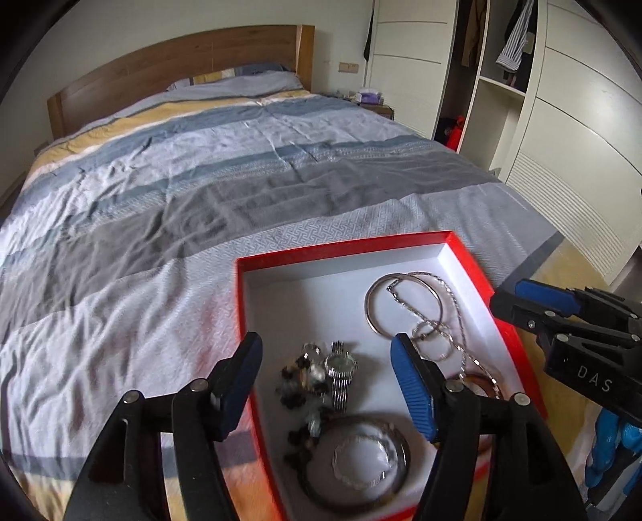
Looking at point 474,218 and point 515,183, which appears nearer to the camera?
point 474,218

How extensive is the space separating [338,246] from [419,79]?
158.9cm

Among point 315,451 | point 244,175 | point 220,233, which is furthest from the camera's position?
point 244,175

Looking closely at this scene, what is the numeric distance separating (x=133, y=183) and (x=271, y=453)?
514 mm

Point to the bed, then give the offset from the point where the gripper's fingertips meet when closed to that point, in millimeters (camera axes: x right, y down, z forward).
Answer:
(201,200), offset (-179, -138, 181)

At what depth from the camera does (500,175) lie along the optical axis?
946 mm

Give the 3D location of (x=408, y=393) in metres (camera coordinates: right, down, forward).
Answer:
(0.032, 0.047, 0.085)

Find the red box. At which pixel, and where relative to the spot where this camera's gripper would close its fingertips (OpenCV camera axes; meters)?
[474, 273], offset (0.139, -0.035, 0.072)

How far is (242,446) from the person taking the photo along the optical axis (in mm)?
127

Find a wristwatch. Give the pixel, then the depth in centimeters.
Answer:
(340, 369), 16.5 centimeters

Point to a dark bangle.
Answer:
(395, 477)

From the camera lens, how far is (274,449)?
126mm

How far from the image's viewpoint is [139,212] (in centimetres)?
29.4

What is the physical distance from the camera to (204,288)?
0.211m

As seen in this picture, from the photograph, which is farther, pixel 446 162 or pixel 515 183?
pixel 515 183

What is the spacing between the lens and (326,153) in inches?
17.20

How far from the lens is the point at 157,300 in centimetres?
19.6

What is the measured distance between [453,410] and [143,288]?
0.269 m

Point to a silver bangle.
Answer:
(375,305)

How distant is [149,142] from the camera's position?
0.547 m

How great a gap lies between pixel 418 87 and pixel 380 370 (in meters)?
1.662

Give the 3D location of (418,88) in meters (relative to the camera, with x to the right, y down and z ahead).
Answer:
(0.577, -1.155, 1.148)
